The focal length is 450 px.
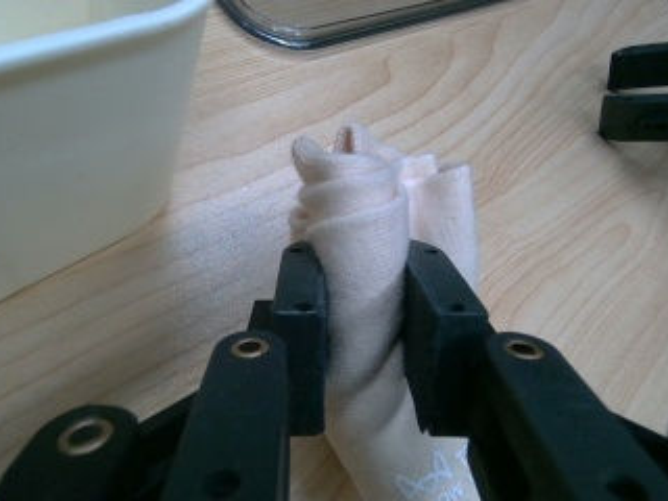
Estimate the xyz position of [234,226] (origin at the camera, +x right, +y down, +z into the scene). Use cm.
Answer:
(-3.3, -0.8, 14.7)

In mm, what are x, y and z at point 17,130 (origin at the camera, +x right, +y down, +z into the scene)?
(-50, -19, 69)

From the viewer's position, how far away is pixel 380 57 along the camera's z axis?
0.216m

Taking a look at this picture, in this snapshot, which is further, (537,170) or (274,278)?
(537,170)

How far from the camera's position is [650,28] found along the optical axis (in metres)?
0.349

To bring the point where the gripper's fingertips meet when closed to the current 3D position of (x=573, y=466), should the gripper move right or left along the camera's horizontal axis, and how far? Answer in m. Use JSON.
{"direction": "right", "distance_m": 0.021}

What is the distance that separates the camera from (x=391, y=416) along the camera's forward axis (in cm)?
9.4

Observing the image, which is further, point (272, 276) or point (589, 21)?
point (589, 21)

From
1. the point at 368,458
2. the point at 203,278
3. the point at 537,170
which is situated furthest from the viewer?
the point at 537,170

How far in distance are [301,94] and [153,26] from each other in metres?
0.121

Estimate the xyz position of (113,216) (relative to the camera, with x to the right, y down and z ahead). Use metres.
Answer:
(-0.057, -0.009, 0.114)

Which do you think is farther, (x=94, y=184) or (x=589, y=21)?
(x=589, y=21)

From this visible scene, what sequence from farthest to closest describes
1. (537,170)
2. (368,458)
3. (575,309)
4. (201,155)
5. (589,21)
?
1. (589,21)
2. (537,170)
3. (575,309)
4. (201,155)
5. (368,458)

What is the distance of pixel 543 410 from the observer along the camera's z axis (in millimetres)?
57

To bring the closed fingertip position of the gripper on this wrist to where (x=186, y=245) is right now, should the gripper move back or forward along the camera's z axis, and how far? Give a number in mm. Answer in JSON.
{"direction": "forward", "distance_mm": 24}

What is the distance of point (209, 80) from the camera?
17.2 centimetres

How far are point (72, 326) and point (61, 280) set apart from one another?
1.4cm

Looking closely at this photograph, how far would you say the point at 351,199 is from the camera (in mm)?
87

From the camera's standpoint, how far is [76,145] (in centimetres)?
8.2

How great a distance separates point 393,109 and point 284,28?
6.0 cm

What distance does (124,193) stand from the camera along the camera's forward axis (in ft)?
0.358

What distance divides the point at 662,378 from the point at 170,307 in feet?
0.619

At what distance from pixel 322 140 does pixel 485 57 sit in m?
0.127

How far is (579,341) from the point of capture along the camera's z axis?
17.7cm

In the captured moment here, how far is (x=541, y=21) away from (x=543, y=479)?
31.4 cm

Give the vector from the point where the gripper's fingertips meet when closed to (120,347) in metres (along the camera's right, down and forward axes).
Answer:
(-0.062, 0.018, 0.005)

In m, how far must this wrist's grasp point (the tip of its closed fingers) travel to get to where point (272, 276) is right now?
0.039
